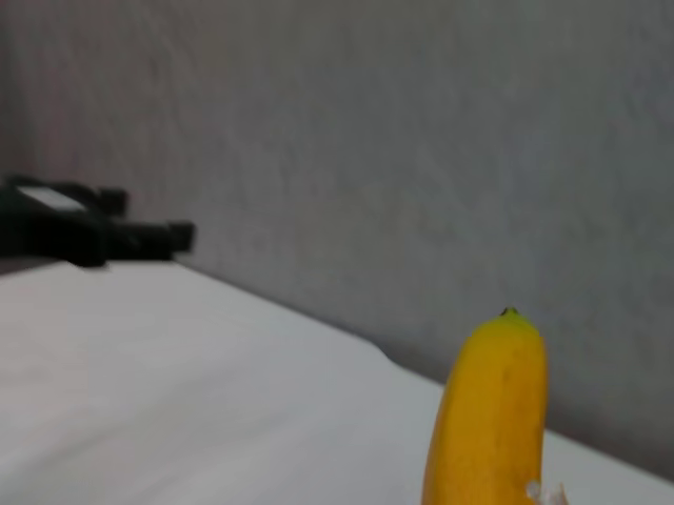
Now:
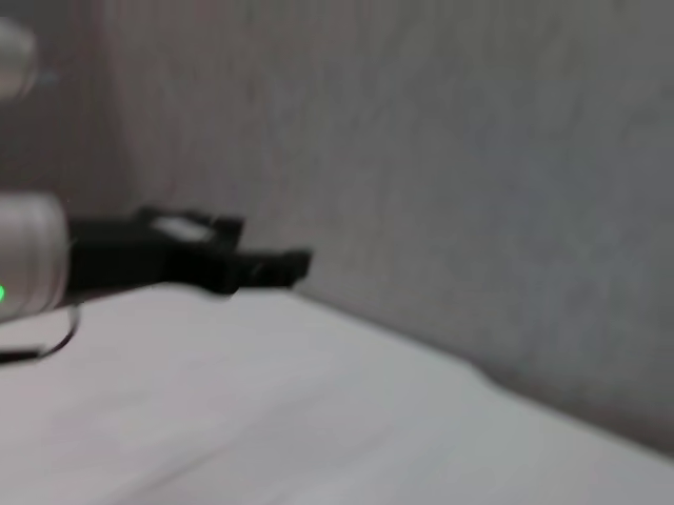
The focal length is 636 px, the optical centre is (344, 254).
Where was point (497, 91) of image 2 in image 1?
[397, 55]
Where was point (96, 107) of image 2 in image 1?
out of view
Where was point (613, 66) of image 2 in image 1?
[504, 33]
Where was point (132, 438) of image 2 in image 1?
[21, 403]
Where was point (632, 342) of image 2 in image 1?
[519, 302]
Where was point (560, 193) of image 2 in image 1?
[456, 158]
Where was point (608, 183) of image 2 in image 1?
[498, 149]
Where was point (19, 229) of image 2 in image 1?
out of view
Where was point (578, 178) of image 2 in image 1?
[472, 144]
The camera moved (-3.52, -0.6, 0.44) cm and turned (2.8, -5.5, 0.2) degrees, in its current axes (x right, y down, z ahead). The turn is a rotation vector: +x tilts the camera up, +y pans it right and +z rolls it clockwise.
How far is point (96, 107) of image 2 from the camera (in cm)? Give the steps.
Match in image 1: out of view, so can't triangulate
Depth by eye ~ 102.7 cm
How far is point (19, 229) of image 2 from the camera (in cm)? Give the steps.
Match in image 1: out of view, so can't triangulate
Depth by eye ~ 27.5 cm
